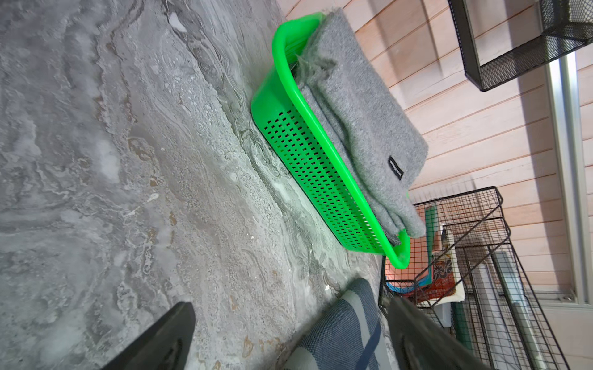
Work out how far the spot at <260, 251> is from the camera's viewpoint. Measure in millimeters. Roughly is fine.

245

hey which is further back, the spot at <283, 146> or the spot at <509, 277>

spot at <509, 277>

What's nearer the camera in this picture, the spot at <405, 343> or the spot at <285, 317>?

spot at <405, 343>

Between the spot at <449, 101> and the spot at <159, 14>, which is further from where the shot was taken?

spot at <449, 101>

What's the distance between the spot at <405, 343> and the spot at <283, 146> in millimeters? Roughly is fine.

236

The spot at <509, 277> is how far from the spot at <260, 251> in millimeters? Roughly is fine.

625

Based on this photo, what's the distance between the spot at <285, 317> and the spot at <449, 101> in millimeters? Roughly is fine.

538

